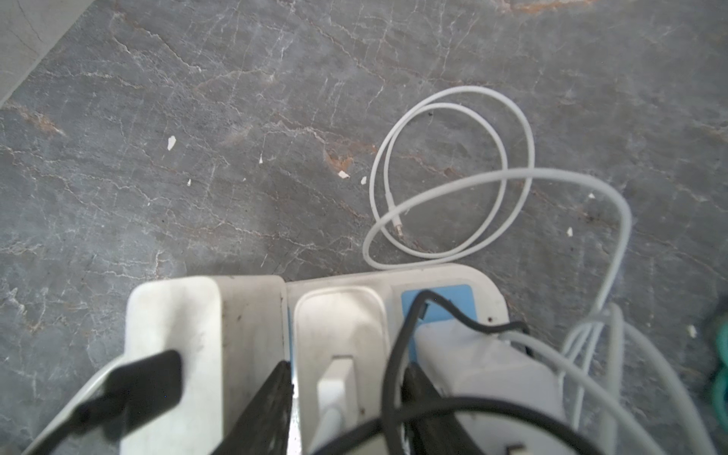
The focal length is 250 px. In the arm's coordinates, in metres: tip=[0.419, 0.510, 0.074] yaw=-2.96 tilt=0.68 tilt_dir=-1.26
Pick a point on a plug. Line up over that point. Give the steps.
Plug: pixel (338, 327)
Going straight down, the gripper lands at: (345, 372)
Offset right in the picture ≈ 0.000 m
Offset up in the picture ≈ 0.019 m
Picture right, in the arm's axes = (cos(yaw), sin(yaw)) = (cos(-2.96), sin(-2.96)) = (-0.984, -0.181)
Picture up, in the arm's axes = (-sin(yaw), cos(yaw)) = (0.181, -0.984)
Move = offset right × picture right + offset up × picture up = 0.000 × (-0.984, -0.181) + 0.019 × (0.181, -0.984) = (0.003, -0.019) m
Goal = tip + move = (0.419, 0.510) + (0.003, -0.019) = (0.422, 0.491) m
Length of the move = √(0.003² + (-0.019)²) = 0.019 m
Lined up to begin with (within 0.02 m)? 0.019 < 0.02, so yes
